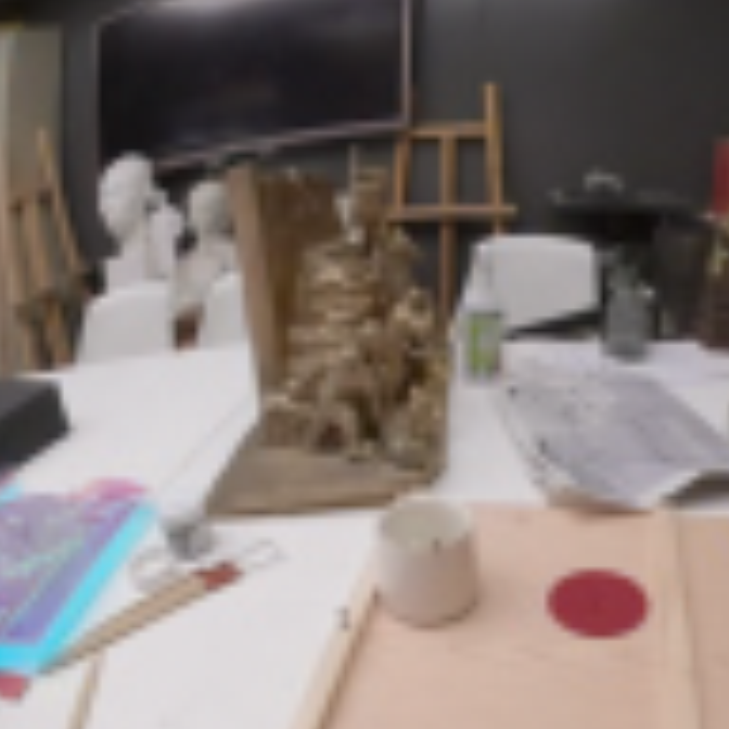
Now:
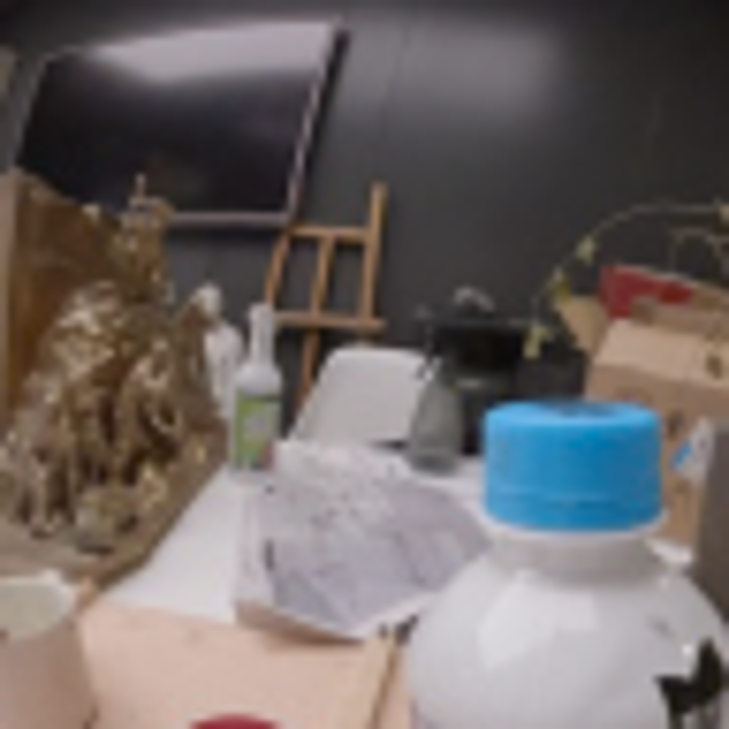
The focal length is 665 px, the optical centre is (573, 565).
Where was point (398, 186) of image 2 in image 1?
[508, 81]
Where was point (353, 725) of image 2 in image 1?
[668, 566]
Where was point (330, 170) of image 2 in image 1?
[434, 74]
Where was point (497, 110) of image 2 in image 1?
[589, 1]
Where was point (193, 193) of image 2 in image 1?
[300, 113]
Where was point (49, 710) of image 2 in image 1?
[464, 588]
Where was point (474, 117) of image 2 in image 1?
[569, 10]
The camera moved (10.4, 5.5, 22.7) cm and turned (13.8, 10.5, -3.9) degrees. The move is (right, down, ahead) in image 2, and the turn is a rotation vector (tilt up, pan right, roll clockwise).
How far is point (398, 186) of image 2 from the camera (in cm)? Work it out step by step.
Same point in image 1: (508, 81)
Lens distortion: too large to triangulate
Estimated depth ≈ 217.7 cm
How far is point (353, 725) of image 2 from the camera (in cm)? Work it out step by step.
Same point in image 1: (668, 566)
Lens distortion: too large to triangulate
Estimated depth ≈ 37.4 cm
